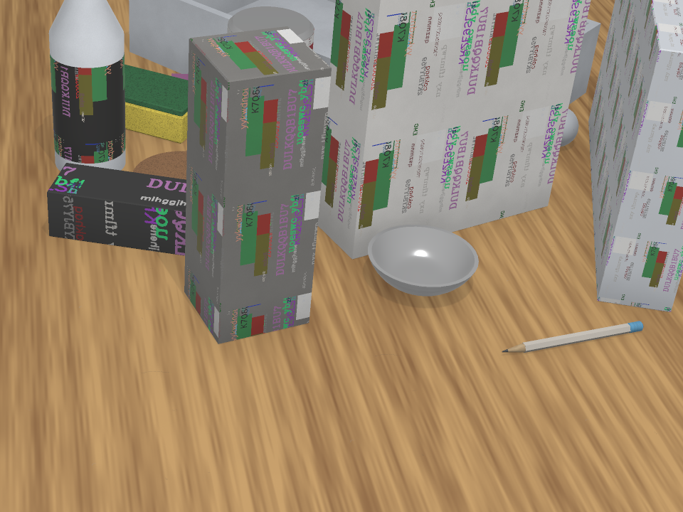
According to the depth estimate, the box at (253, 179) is seventy-nine centimetres from the camera.
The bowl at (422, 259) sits ninety-six centimetres from the camera.
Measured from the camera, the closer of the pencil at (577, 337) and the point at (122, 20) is the pencil at (577, 337).
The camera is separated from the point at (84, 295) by eighty-nine centimetres.
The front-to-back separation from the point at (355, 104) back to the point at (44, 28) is thirty-six centimetres.
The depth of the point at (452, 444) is seventy-nine centimetres.
